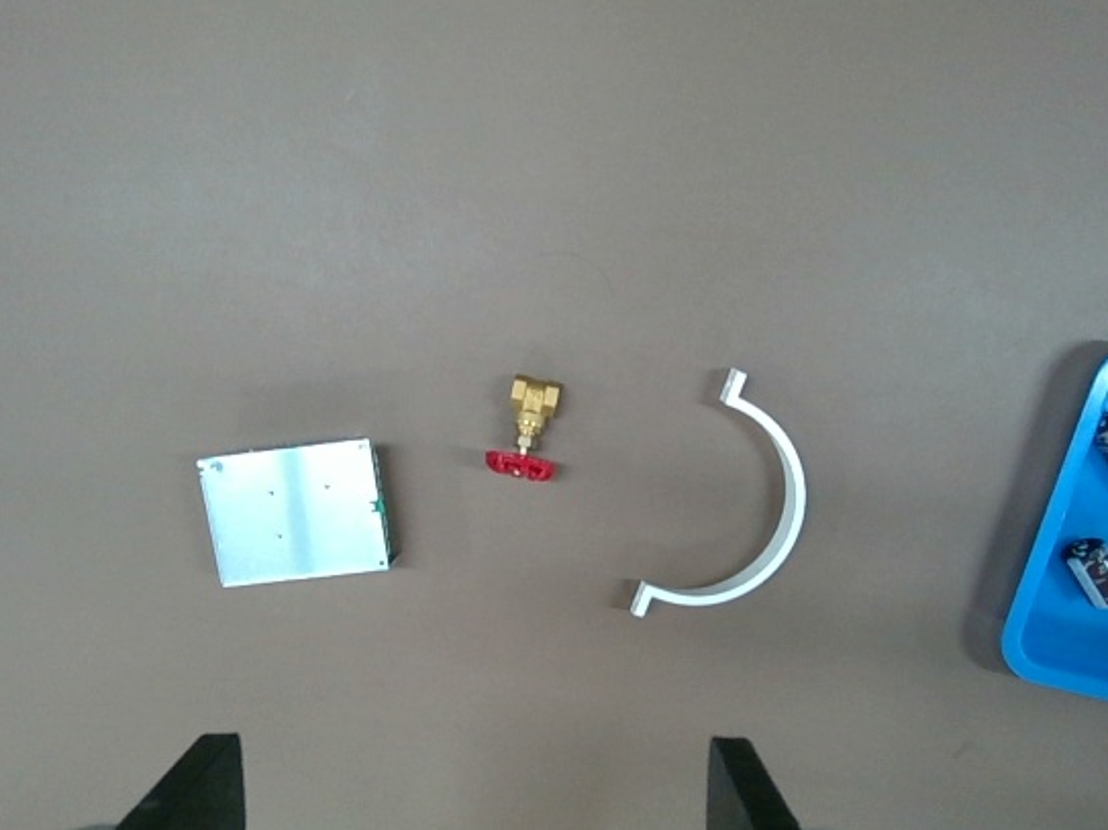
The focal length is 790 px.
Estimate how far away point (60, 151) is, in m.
0.574
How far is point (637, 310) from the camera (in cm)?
58.4
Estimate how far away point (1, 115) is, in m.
0.570
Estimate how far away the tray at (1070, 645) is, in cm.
60.6
